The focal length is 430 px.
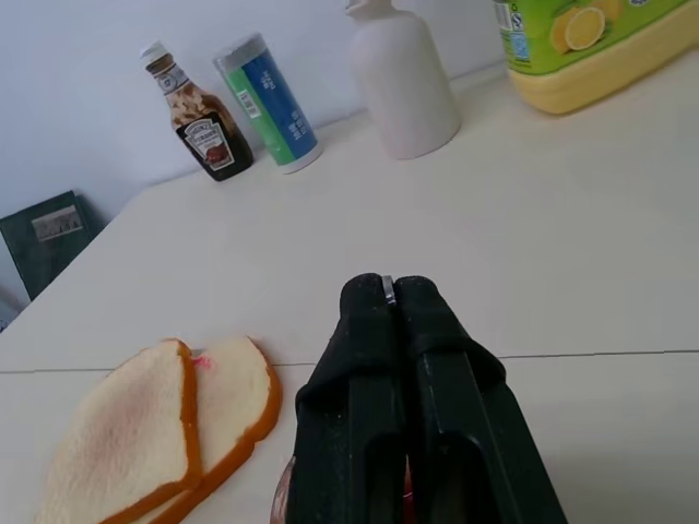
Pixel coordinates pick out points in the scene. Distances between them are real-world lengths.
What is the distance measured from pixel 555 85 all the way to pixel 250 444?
35.1cm

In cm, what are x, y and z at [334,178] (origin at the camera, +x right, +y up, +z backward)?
(-1.0, 9.5, -48.9)

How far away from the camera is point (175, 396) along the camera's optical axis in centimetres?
29.6

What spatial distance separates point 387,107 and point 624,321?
0.287m

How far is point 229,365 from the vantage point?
1.032 feet

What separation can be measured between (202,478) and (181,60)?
23.37 inches

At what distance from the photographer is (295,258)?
1.313 ft

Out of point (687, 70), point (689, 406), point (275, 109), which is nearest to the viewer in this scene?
point (689, 406)

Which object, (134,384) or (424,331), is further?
(134,384)

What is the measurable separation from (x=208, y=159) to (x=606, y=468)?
2.028 feet

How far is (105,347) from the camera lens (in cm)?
44.5

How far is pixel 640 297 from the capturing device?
21.4 cm

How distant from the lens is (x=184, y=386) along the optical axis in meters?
0.301

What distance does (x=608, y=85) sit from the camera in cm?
34.3

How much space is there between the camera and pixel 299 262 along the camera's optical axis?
39.2 cm

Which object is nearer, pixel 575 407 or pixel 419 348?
pixel 419 348

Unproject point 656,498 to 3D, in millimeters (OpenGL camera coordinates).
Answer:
(115, -87, -155)

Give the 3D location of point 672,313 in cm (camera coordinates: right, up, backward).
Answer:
(15.7, -2.5, -20.1)

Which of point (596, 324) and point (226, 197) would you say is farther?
point (226, 197)

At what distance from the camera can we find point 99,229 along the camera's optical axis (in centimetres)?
97.3

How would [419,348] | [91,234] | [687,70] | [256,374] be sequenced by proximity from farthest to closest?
[91,234] → [687,70] → [256,374] → [419,348]

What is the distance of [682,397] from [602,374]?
0.097 feet

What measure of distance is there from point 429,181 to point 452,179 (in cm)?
2.3
